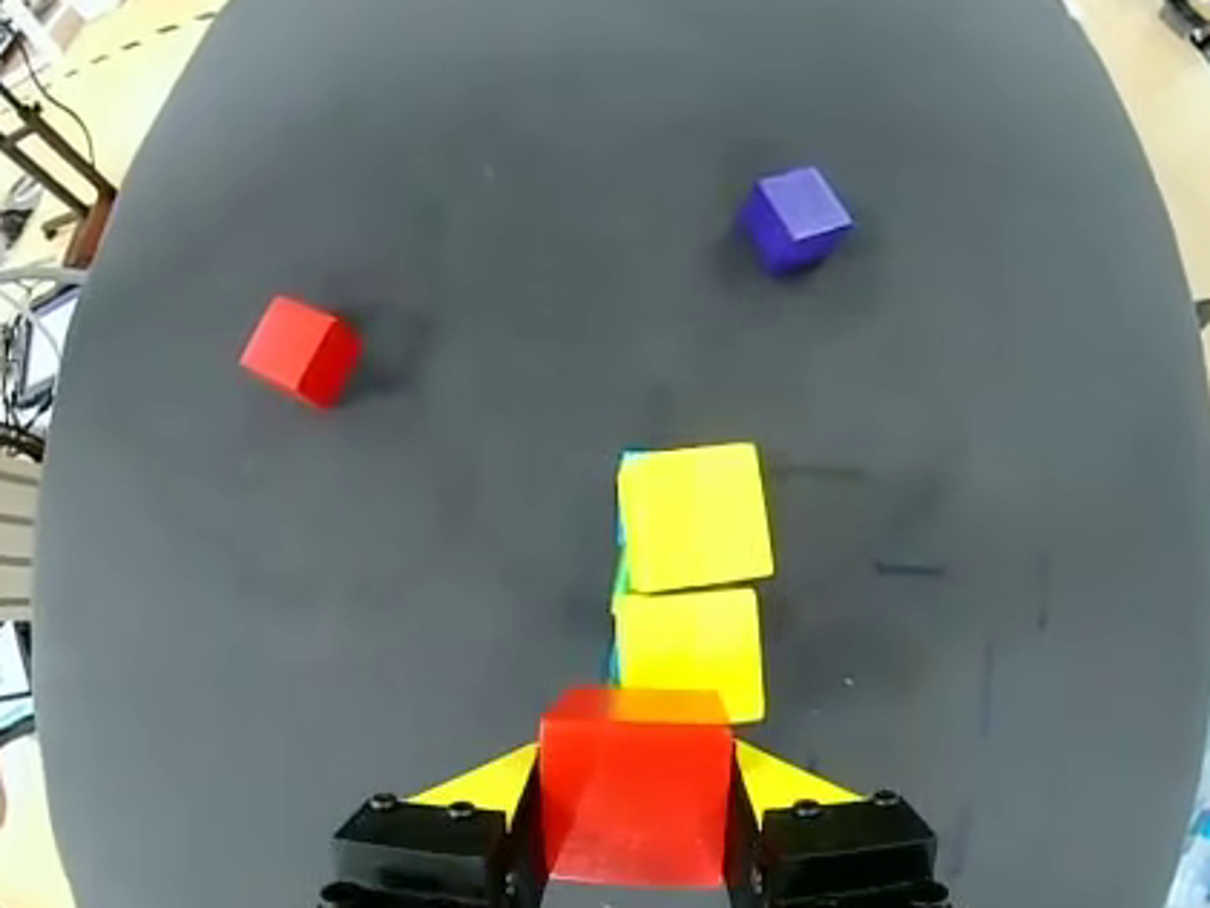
Which way, closer to the camera or farther from it, must the purple cube @ (794, 219) be carried to arrive at the yellow cube @ (691, 507)?
Closer.
Taking the small red cube @ (303, 349) as the reference point, is the purple cube @ (794, 219) to the right or to the left in the picture?
Right.
if the fingers only open to 0.5 inches, is the yellow cube @ (691, 507) narrow enough for them?
Nope.
